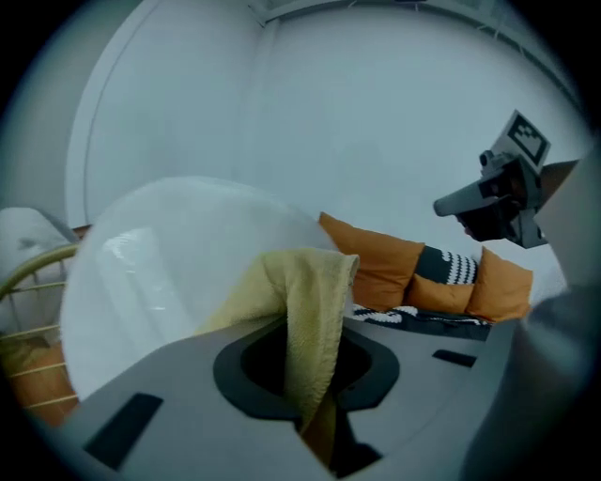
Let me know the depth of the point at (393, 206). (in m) 0.672 metres.
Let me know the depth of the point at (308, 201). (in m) 0.854 metres.
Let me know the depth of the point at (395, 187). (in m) 0.650 metres.
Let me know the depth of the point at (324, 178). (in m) 0.787 metres.
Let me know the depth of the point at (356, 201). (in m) 0.746 metres.
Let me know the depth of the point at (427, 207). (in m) 0.606 metres.
